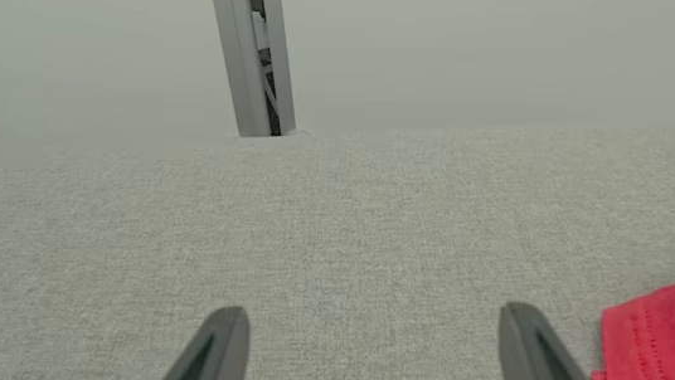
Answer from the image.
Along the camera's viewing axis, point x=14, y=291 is eleven inches out.
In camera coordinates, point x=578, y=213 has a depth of twelve inches.
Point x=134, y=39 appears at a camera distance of twenty-five inches.
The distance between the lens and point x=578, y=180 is thirteen inches.
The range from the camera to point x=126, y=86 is twenty-six inches.
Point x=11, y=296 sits eleven inches from the camera.
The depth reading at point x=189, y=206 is thirteen inches.
